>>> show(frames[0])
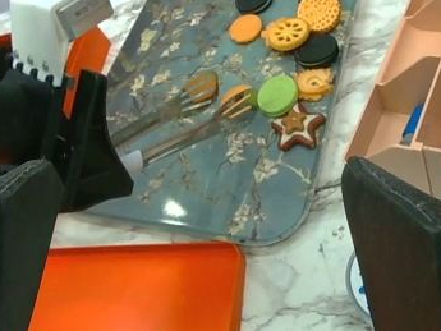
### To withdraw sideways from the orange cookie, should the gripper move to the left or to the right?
left

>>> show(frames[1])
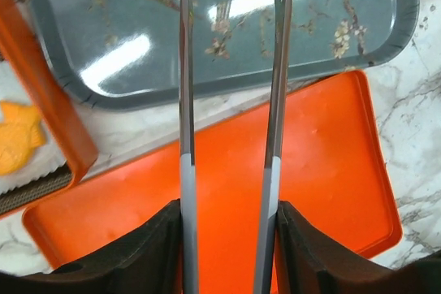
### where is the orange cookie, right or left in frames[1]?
left

